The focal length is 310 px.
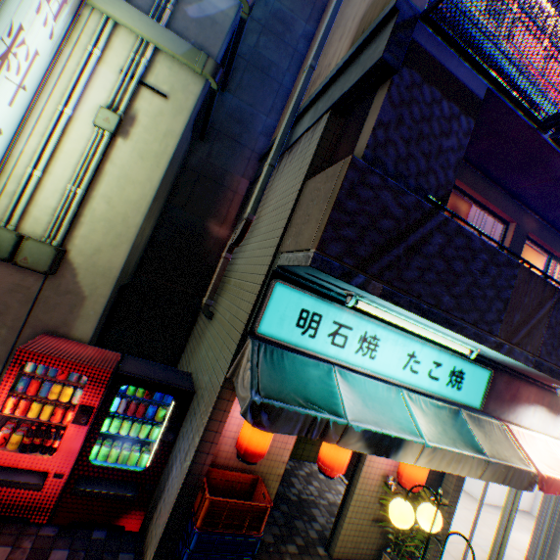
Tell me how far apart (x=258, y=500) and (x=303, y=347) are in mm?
2406

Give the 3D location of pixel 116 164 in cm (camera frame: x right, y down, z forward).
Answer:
(-258, -182, 509)

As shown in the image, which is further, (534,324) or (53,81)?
(53,81)

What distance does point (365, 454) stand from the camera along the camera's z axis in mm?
5590

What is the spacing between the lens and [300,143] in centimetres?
527

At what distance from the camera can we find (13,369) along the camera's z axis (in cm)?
400

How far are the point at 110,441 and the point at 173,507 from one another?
1466 mm

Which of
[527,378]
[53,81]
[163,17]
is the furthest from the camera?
[527,378]

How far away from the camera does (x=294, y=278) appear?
162 inches

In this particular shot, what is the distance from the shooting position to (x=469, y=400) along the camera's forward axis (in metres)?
5.28

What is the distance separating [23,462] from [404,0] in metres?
7.03

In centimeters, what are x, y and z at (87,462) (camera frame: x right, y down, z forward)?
(-256, 245, 431)

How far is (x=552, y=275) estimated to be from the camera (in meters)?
6.88

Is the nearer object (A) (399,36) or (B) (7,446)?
(A) (399,36)

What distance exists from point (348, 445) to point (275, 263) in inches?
94.2

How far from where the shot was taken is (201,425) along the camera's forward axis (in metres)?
4.15

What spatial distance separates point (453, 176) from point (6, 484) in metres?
6.73

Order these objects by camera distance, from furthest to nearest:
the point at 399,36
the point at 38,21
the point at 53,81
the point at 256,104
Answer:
the point at 256,104 → the point at 53,81 → the point at 38,21 → the point at 399,36

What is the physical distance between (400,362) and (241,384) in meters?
2.57

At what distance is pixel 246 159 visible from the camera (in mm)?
8303

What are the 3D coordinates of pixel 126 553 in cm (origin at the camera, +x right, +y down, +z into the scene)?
(-200, 359, 421)

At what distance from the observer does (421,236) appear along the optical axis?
3.51 m

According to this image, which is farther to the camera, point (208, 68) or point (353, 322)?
point (208, 68)
